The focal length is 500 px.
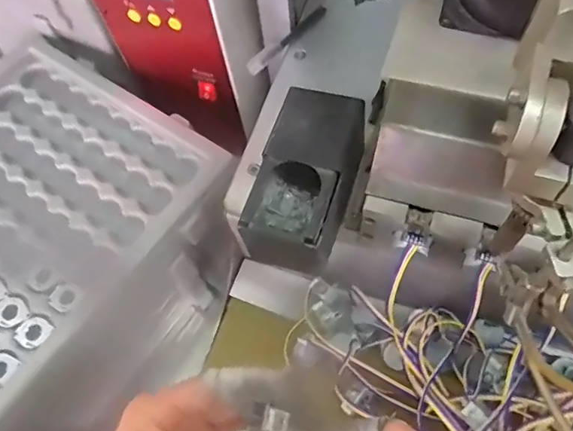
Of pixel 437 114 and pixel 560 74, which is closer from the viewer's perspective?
pixel 560 74

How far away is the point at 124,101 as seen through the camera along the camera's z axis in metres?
0.49

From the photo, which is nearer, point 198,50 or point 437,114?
point 437,114

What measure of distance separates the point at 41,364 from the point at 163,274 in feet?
0.37

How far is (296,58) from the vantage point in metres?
0.45

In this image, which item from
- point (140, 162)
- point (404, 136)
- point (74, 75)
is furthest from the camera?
point (74, 75)

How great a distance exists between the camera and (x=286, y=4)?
1.404 feet

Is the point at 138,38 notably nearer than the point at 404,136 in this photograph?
No

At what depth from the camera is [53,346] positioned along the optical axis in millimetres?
378

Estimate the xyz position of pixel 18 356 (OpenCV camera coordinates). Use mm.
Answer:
(-209, 109, 385)

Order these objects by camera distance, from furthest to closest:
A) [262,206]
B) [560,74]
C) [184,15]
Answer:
[184,15]
[262,206]
[560,74]

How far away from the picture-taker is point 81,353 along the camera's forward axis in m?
0.40

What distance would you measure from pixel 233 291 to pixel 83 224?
5.66 inches

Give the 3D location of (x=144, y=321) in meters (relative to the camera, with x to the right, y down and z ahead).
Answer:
(-0.128, 0.095, 0.446)

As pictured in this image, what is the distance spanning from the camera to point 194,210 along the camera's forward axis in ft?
1.38

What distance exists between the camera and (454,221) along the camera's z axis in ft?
0.97

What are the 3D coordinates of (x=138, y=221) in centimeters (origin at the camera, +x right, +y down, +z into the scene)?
(-12.8, 0.6, 42.8)

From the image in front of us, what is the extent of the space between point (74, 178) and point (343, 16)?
0.958ft

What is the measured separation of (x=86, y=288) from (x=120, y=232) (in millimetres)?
55

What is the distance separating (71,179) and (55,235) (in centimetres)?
5.6

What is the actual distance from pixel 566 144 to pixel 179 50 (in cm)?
36.0

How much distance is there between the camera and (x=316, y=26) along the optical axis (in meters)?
0.46

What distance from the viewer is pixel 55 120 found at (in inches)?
19.54
